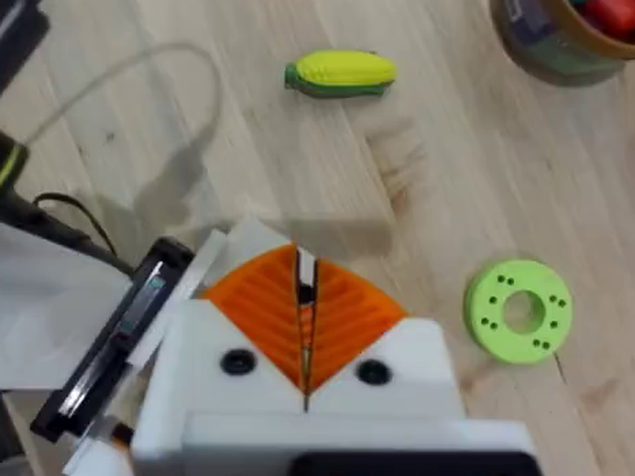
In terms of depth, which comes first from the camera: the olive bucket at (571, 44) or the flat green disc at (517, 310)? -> olive bucket
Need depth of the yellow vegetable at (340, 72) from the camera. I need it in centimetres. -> 39.2
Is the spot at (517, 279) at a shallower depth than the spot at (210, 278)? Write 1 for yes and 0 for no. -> 0
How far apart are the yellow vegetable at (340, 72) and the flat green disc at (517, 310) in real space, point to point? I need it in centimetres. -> 25.5
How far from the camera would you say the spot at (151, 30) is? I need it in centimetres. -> 40.4
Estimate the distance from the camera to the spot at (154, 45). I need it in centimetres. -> 40.4
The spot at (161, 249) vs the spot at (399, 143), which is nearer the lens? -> spot at (161, 249)
